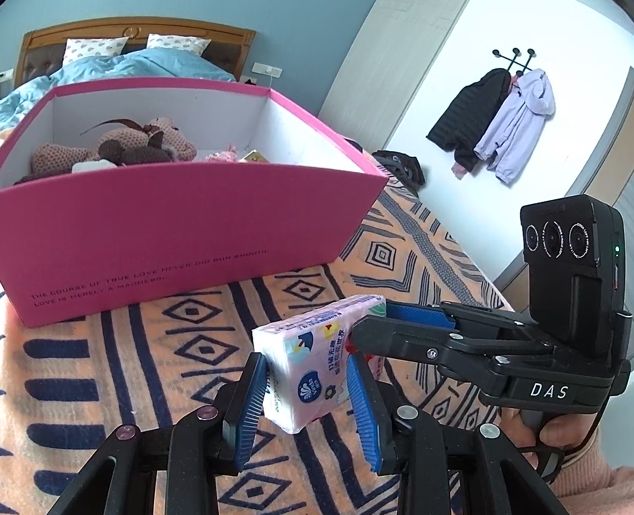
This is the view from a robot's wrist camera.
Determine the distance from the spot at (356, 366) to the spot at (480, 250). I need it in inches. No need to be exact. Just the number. 62
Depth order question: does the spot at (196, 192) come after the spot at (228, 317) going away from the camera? No
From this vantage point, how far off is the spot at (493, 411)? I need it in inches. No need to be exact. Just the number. 9
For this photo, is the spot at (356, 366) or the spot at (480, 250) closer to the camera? spot at (356, 366)
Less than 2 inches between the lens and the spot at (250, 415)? No
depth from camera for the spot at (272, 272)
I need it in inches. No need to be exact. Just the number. 9
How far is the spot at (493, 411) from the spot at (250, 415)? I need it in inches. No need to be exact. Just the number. 11
